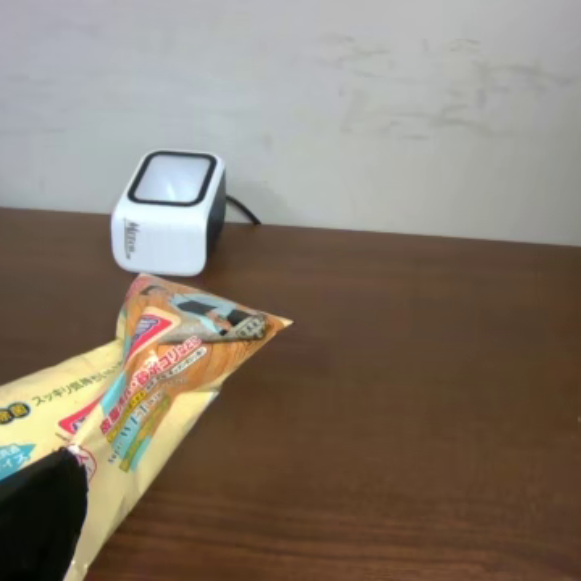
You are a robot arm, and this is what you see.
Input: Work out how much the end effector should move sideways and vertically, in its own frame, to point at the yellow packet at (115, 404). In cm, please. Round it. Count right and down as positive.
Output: (-12, 10)
